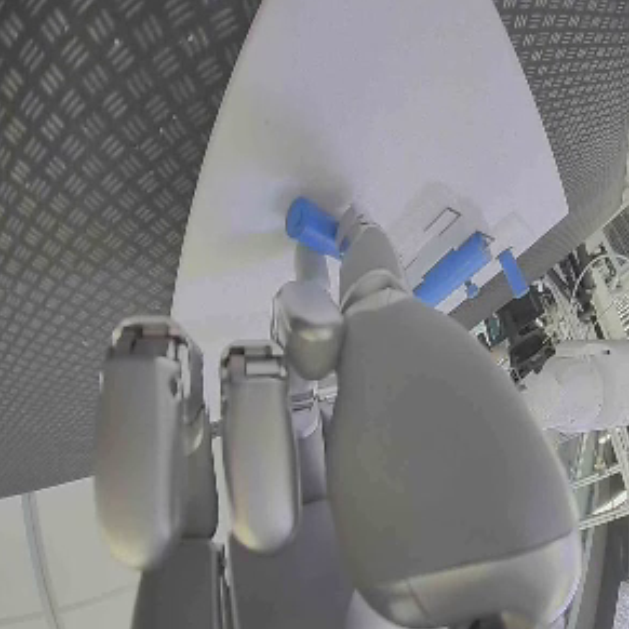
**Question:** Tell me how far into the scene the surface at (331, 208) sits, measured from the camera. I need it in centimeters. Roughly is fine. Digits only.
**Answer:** 13

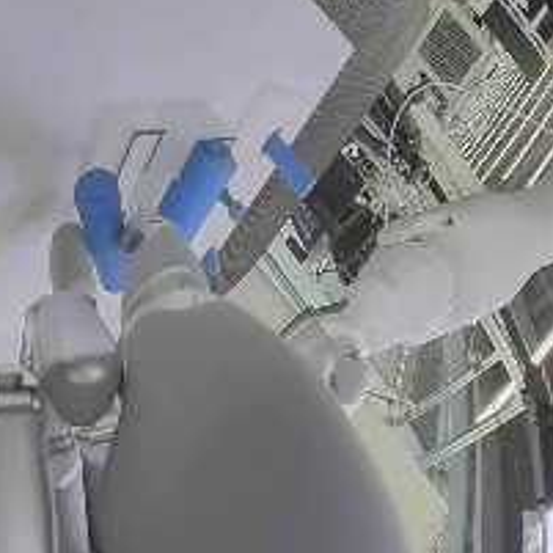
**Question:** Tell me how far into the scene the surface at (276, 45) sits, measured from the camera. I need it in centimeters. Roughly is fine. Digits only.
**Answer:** 20

